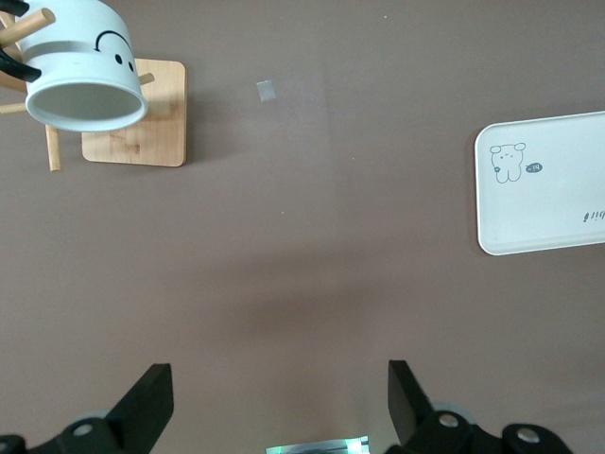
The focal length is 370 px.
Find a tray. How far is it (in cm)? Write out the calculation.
Position in the image: (539, 167)
Edges: (538, 119), (544, 249)
Span in pixels = √((544 - 538)² + (249 - 119)²) = 130 px
True span ≈ 21.9 cm
Distance = focal length · true span / span in pixels = 370 · 21.9 / 130 = 62.3 cm
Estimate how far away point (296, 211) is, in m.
0.61
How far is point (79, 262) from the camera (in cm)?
61.7
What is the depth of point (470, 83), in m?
0.58
